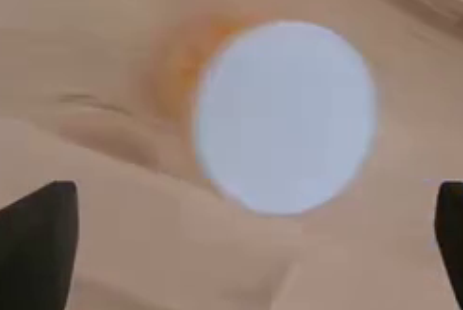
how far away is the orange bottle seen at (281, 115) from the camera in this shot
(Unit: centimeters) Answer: From the viewpoint of this photo, the orange bottle seen at (281, 115) is 13.8 centimeters away.
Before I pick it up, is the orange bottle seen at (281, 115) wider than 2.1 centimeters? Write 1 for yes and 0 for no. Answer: 1
